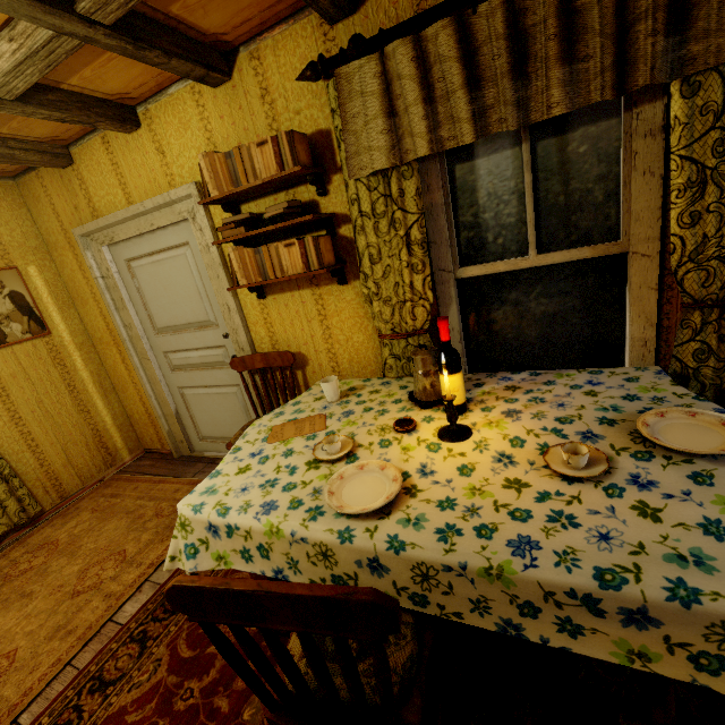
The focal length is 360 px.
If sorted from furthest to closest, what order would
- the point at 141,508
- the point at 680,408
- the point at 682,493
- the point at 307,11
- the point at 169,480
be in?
the point at 169,480 > the point at 141,508 > the point at 307,11 > the point at 680,408 > the point at 682,493

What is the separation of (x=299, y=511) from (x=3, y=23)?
7.83 feet

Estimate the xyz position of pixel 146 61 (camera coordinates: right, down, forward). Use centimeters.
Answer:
(-108, -151, 182)

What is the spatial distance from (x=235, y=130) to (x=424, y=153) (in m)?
1.32

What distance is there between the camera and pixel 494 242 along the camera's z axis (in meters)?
2.02

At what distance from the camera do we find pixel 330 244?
2.22 metres

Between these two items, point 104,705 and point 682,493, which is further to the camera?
point 104,705

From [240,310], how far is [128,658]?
216 cm

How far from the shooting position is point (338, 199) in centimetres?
220

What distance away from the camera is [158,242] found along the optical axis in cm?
296

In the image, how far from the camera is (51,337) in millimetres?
3432

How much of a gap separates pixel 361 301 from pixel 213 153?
124 centimetres

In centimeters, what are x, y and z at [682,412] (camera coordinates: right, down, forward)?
(119, 19, 134)

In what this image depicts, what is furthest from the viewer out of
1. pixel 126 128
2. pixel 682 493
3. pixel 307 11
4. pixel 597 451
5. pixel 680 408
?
pixel 126 128

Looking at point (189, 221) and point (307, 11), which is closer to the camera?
point (307, 11)

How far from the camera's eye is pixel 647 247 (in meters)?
1.71

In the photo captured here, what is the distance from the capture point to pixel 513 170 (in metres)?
1.86

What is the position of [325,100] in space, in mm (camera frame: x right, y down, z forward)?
(-205, -1460, 2018)

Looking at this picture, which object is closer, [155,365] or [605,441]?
[605,441]

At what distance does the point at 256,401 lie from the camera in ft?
10.3

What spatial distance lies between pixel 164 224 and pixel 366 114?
186cm

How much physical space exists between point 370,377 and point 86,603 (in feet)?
7.51

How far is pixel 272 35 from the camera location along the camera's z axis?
6.55ft
